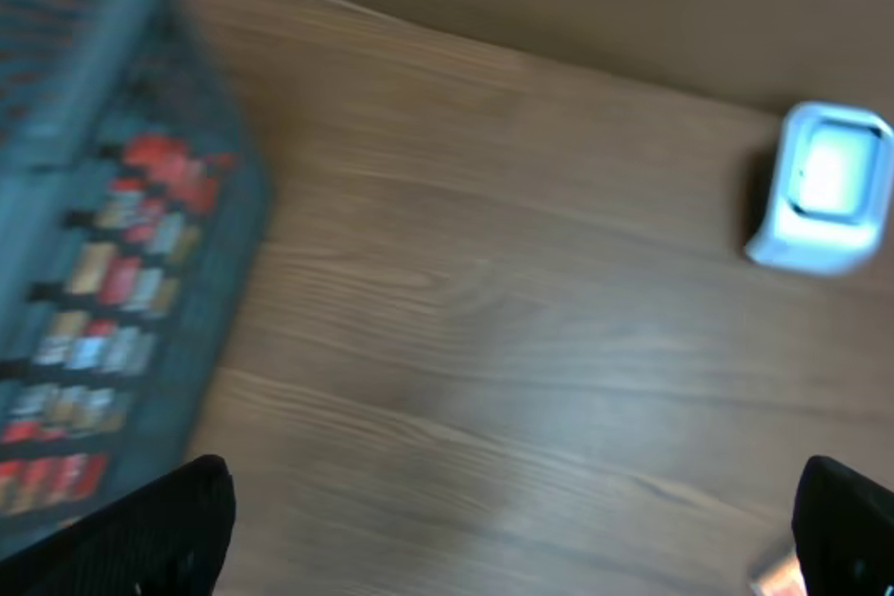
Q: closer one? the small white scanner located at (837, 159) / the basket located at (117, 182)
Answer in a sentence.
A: In the depth comparison of the small white scanner located at (837, 159) and the basket located at (117, 182), the closer one is the basket.
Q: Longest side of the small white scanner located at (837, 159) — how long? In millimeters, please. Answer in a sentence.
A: The overall length of the small white scanner located at (837, 159) works out to 144 mm.
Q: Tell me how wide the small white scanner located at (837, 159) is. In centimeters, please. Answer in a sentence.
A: In reality, the small white scanner located at (837, 159) is 10.1 cm wide.
